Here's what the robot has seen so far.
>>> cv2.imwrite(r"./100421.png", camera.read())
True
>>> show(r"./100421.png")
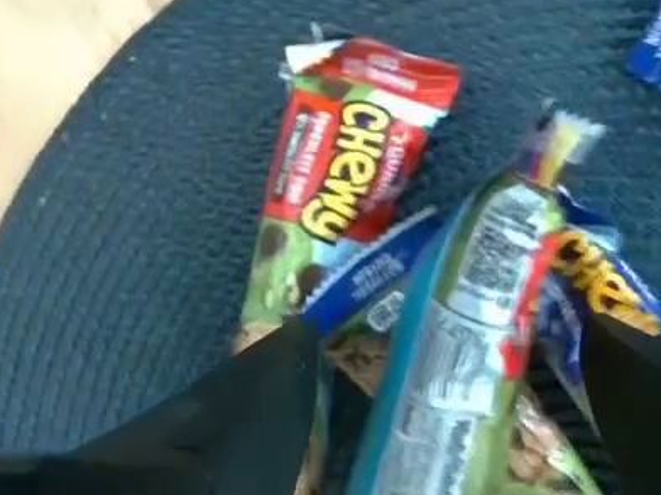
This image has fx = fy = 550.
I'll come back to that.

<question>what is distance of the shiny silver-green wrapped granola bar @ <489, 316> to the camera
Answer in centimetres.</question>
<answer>around 9.5 centimetres</answer>
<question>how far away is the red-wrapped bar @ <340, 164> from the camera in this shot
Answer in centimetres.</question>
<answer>around 12.7 centimetres</answer>
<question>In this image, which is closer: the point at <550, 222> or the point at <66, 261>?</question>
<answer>the point at <550, 222></answer>
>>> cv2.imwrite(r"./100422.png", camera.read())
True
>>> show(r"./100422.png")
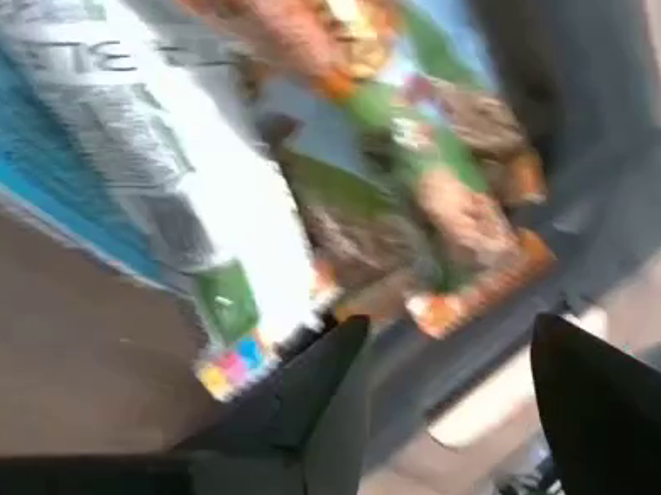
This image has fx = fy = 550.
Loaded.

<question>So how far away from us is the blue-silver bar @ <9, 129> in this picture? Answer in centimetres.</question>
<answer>around 9.6 centimetres</answer>
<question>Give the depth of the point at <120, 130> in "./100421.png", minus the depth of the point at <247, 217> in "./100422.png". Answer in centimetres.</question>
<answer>5.7 centimetres</answer>
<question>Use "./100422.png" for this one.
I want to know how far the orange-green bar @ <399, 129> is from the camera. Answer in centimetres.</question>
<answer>around 10.6 centimetres</answer>
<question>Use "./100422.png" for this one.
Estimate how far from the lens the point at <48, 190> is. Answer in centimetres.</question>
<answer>around 10.1 centimetres</answer>
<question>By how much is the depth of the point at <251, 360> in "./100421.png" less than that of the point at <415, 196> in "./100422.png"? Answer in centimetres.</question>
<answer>3.1 centimetres</answer>
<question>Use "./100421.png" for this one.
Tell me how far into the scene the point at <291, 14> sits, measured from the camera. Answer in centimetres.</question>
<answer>around 14.9 centimetres</answer>
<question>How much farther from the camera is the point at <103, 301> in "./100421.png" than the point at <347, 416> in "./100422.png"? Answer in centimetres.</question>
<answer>8.7 centimetres</answer>
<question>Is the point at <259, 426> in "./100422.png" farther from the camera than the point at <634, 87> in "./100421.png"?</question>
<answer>no</answer>
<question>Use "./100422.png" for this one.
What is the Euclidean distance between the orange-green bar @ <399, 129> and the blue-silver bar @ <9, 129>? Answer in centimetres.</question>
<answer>around 6.7 centimetres</answer>
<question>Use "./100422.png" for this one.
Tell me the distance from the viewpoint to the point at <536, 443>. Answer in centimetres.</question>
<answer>around 29.7 centimetres</answer>
